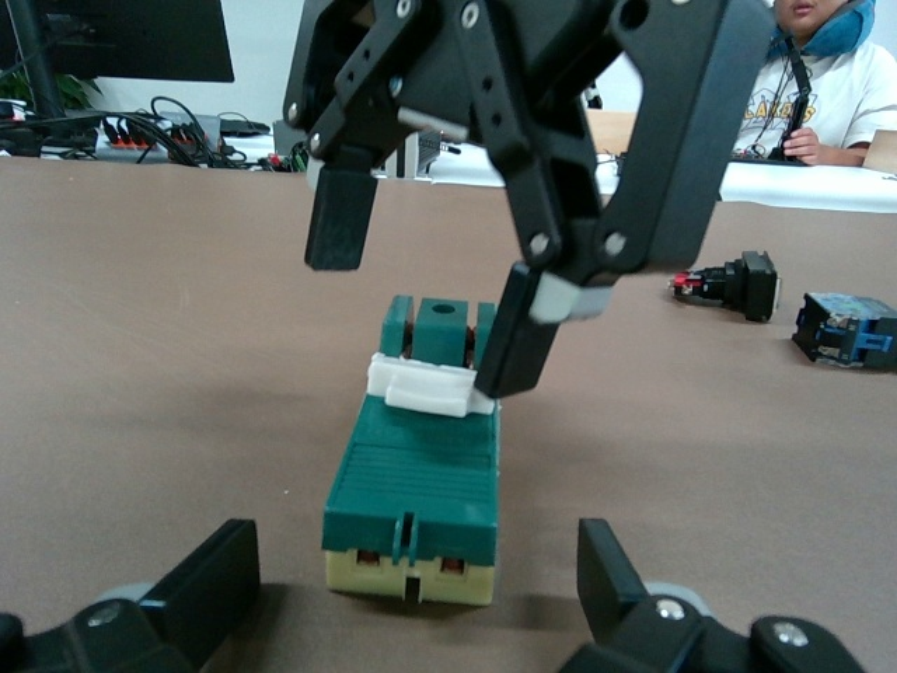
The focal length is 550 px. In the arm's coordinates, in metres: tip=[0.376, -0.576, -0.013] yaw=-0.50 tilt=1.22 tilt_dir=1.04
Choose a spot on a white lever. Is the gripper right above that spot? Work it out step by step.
White lever: pixel (421, 391)
Going straight down, the gripper lands at: (418, 548)
Error right in the image ≈ -0.001 m
Error up in the image ≈ 0.013 m
Image right, in the arm's axes = (cos(yaw), sin(yaw)) = (cos(-0.50), sin(-0.50)) = (0.878, -0.479)
Image up, in the arm's axes = (-sin(yaw), cos(yaw)) = (0.479, 0.878)
Move = error right * image right + error up * image up = -0.001 * (0.878, -0.479) + 0.013 * (0.479, 0.878) = (0.005, 0.012) m
Goal = tip + move = (0.376, -0.576) + (0.005, 0.012) = (0.381, -0.564) m
Distance to move = sqrt(0.005^2 + 0.012^2) = 0.013 m
Lined up (within 0.02 m)? 0.013 < 0.02, so yes
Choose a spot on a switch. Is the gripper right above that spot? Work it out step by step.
Switch: pixel (415, 491)
Going straight down, the gripper lands at: (418, 548)
Error right in the image ≈ -0.001 m
Error up in the image ≈ -0.012 m (measured in the arm's xy plane; from this camera angle, the point appears above the landing spot)
Image right, in the arm's axes = (cos(yaw), sin(yaw)) = (cos(-0.50), sin(-0.50)) = (0.878, -0.479)
Image up, in the arm's axes = (-sin(yaw), cos(yaw)) = (0.479, 0.878)
Move = error right * image right + error up * image up = -0.001 * (0.878, -0.479) + (-0.012) * (0.479, 0.878) = (-0.007, -0.010) m
Goal = tip + move = (0.376, -0.576) + (-0.007, -0.010) = (0.369, -0.586) m
Distance to move = sqrt((-0.007)^2 + (-0.010)^2) = 0.012 m
Lined up (within 0.02 m)? 0.012 < 0.02, so yes
